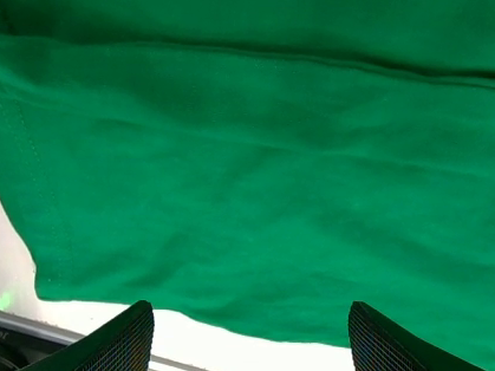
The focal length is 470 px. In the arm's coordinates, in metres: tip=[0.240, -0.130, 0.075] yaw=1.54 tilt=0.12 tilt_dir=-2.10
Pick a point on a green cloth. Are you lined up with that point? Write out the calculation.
Green cloth: at (249, 151)
Where the gripper would land: (267, 183)
Error right in the image ≈ -0.006 m
Error up in the image ≈ 0.016 m
Image right, in the arm's axes = (cos(yaw), sin(yaw)) = (cos(1.54), sin(1.54)) = (0.031, 1.000)
Image up, in the arm's axes = (-sin(yaw), cos(yaw)) = (-1.000, 0.031)
Move = error right * image right + error up * image up = -0.006 * (0.031, 1.000) + 0.016 * (-1.000, 0.031) = (-0.016, -0.006) m
Target = tip + move = (0.240, -0.130) + (-0.016, -0.006) = (0.224, -0.136) m
Length of the move = sqrt((-0.016)^2 + (-0.006)^2) = 0.017 m
Lined up (within 0.02 m)? 0.017 < 0.02, so yes
